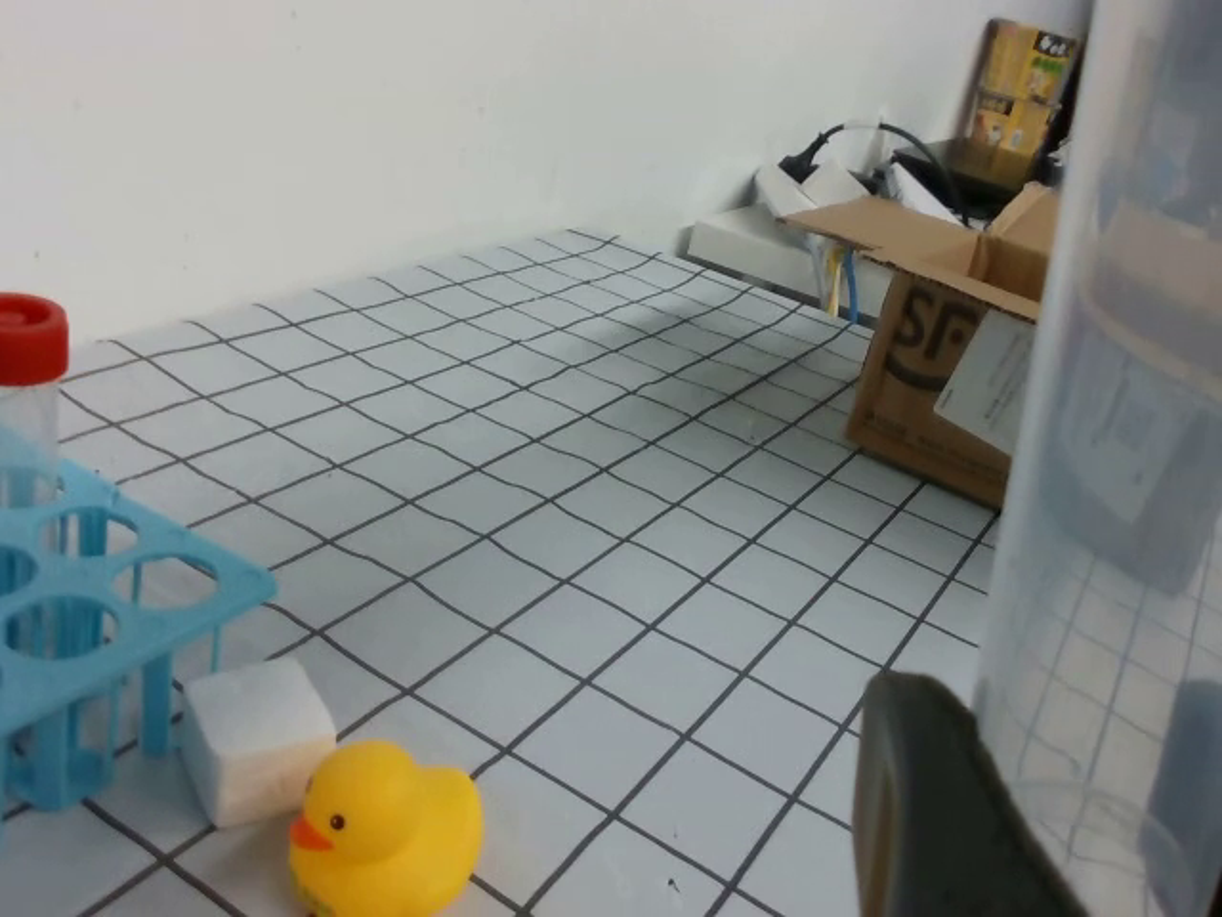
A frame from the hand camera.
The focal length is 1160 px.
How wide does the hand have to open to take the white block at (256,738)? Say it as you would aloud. four centimetres
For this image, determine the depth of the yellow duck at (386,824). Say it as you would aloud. twenty-eight centimetres
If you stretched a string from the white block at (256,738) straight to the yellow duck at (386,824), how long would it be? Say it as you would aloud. five centimetres
